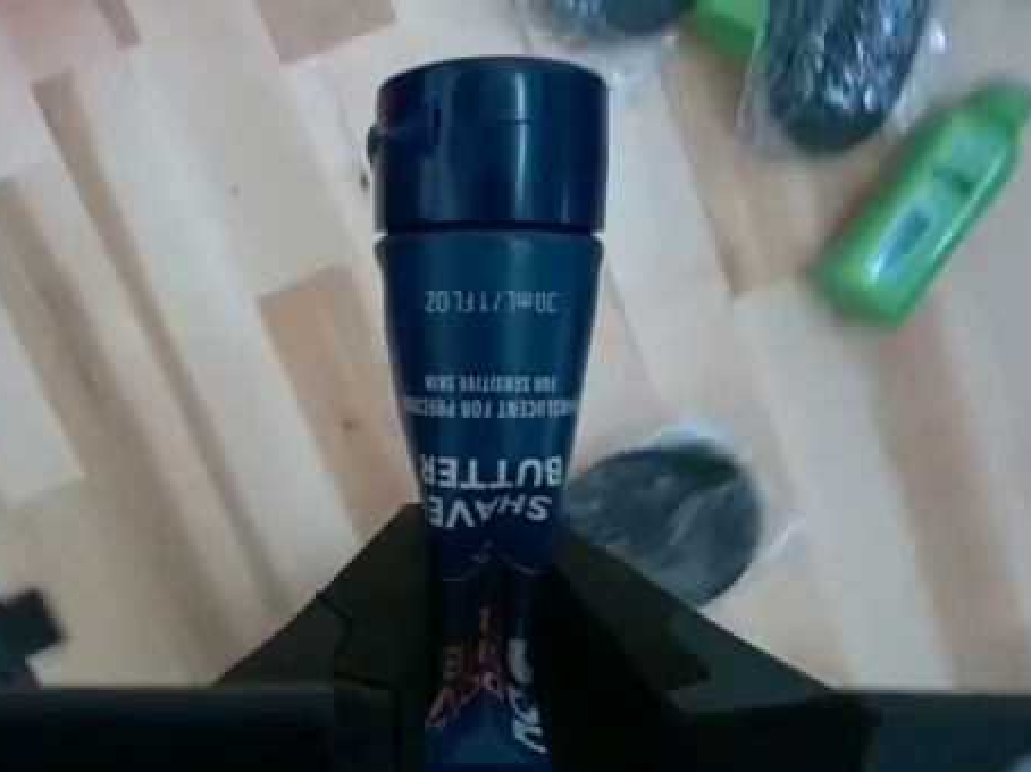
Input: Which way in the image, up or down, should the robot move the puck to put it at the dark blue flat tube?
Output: up
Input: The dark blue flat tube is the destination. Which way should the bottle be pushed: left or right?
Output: left
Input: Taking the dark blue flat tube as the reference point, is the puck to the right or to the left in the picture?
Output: right
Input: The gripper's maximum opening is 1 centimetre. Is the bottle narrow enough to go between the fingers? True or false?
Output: false
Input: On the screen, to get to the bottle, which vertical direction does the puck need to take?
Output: up
